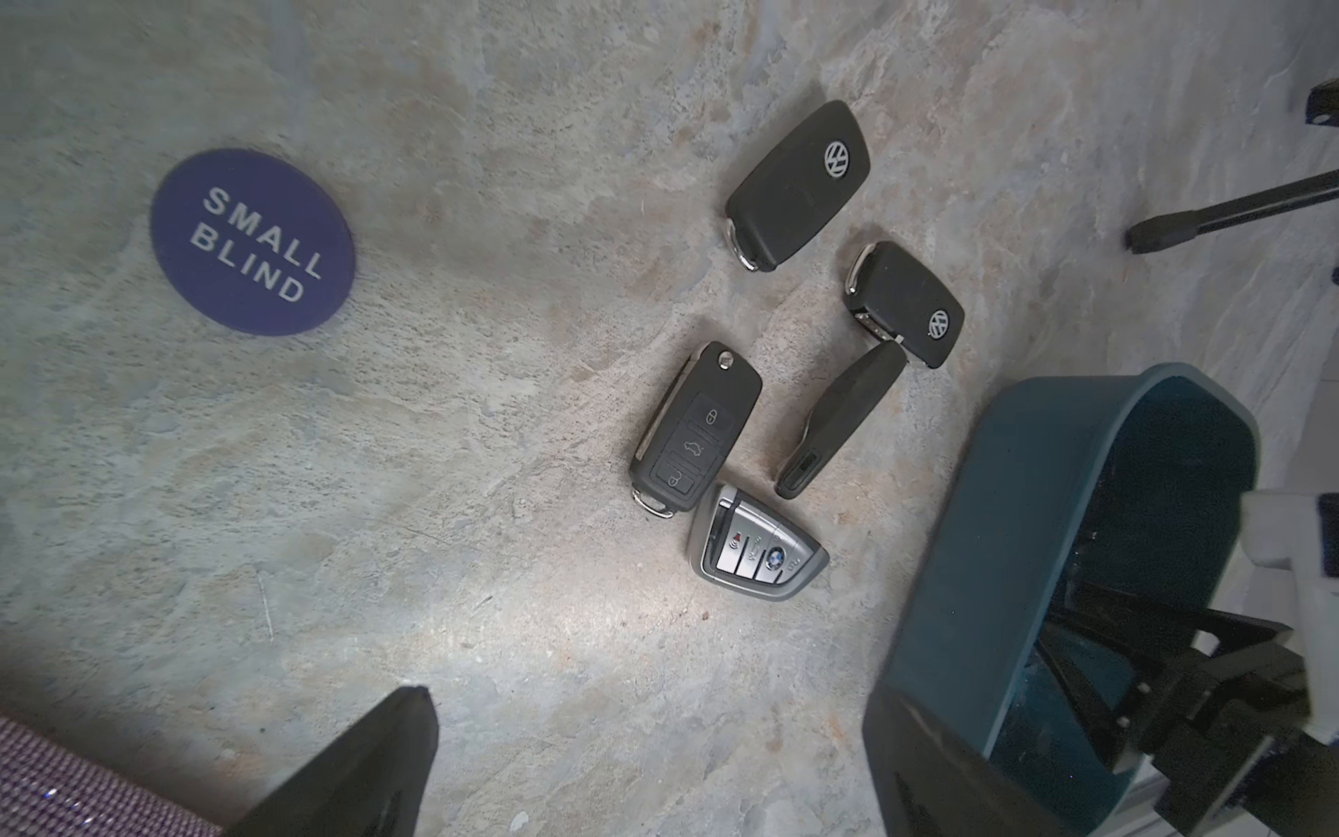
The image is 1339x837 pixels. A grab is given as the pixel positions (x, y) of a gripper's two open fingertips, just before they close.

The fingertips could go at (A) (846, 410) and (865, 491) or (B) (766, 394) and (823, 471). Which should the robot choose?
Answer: B

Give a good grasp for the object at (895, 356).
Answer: [[807, 509], [809, 315]]

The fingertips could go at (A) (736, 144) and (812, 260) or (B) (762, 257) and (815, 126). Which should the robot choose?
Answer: A

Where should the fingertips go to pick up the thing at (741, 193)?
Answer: [[750, 125], [821, 252]]

